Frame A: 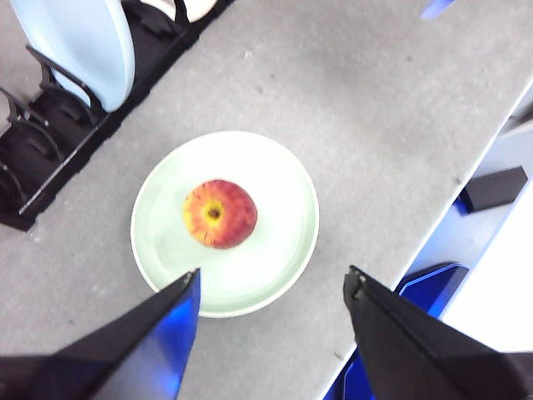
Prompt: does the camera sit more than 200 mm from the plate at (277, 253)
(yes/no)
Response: Yes

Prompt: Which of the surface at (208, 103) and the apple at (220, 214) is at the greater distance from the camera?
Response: The surface at (208, 103) sits farther back.

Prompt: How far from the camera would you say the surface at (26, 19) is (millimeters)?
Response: Its depth is about 472 mm.

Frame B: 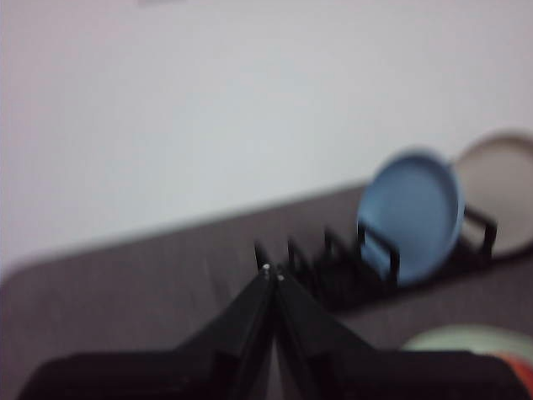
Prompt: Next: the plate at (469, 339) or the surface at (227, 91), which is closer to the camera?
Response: Closer: the plate at (469, 339)

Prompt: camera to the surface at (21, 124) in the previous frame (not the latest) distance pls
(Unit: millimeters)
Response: Around 489 mm.

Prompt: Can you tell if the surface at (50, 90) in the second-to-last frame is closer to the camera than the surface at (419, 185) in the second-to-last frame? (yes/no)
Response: No

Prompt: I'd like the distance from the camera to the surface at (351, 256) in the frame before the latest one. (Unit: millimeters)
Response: Around 403 mm.

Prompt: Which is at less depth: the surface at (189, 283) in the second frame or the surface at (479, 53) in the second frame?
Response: The surface at (189, 283) in the second frame is closer.

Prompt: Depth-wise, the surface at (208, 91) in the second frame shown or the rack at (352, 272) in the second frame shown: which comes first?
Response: It looks like the rack at (352, 272) in the second frame shown is nearer.

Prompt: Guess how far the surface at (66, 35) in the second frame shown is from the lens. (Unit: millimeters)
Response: Estimated at 694 mm.

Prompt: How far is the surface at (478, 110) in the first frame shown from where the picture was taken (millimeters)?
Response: Around 435 mm.

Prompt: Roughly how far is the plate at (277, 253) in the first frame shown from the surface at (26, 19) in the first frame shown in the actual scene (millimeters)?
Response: My estimate is 411 mm.

